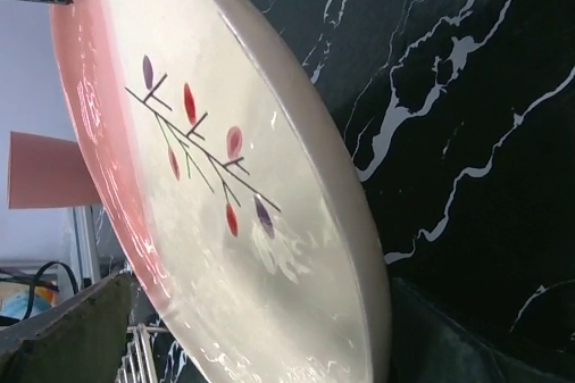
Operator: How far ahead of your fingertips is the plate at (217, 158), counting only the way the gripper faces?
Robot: 1.0 inches more.
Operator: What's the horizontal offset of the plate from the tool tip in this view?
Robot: Should be 0.4 inches to the left.
